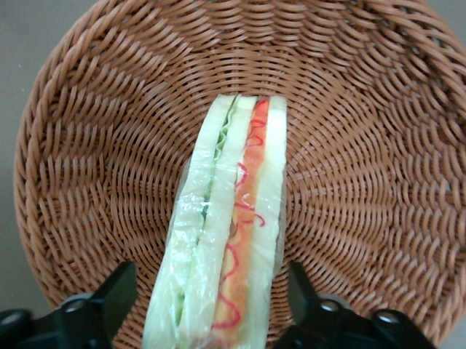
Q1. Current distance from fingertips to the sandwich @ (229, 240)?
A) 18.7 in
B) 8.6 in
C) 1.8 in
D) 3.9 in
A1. C

